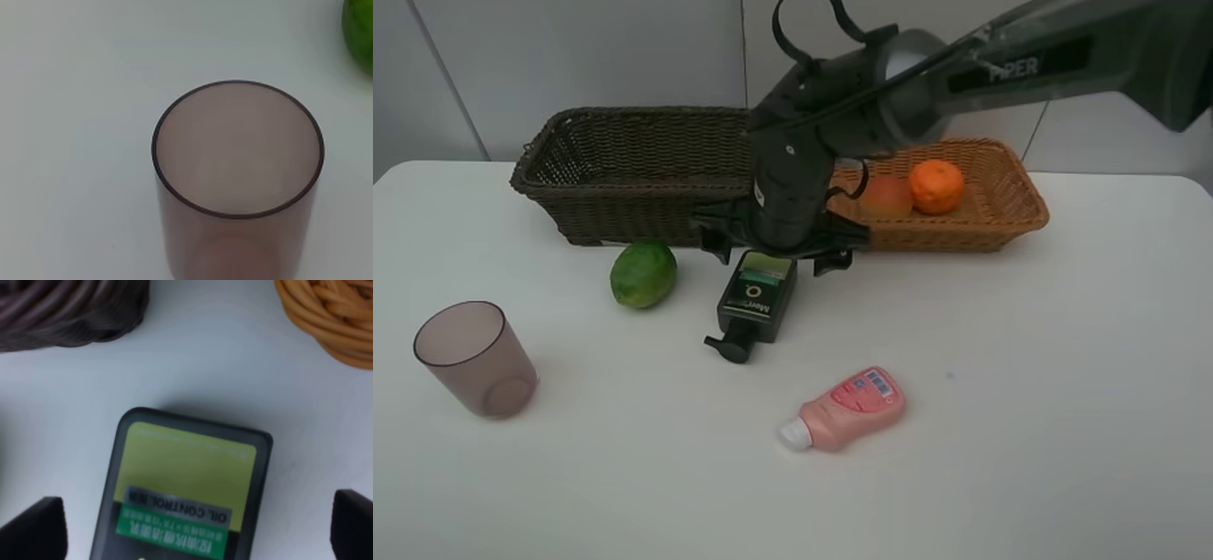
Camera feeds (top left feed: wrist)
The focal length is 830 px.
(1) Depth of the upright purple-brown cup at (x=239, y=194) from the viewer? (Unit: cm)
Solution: 38.9 centimetres
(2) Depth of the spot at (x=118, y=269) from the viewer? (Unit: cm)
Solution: 42.0 centimetres
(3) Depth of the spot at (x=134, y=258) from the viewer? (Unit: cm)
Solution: 42.4 centimetres
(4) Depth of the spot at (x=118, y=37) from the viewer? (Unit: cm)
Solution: 51.4 centimetres
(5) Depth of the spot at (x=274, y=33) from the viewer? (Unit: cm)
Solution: 51.3 centimetres
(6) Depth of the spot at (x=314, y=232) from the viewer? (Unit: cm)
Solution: 43.0 centimetres
